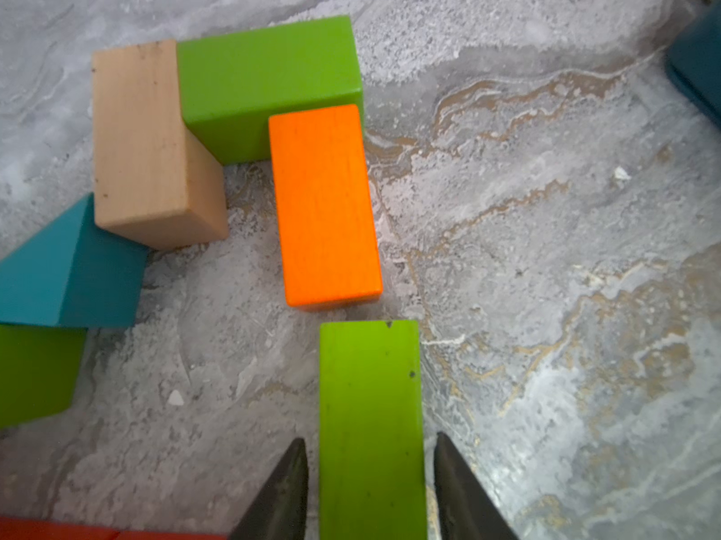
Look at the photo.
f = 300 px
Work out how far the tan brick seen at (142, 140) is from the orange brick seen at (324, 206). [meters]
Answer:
0.062 m
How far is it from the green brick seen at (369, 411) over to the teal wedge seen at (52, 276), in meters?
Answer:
0.101 m
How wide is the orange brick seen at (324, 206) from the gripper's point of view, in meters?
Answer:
0.029 m
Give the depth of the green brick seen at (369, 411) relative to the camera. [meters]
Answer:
0.087 m
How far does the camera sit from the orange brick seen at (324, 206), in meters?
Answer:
0.094 m
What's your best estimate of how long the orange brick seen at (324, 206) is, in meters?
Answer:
0.060 m
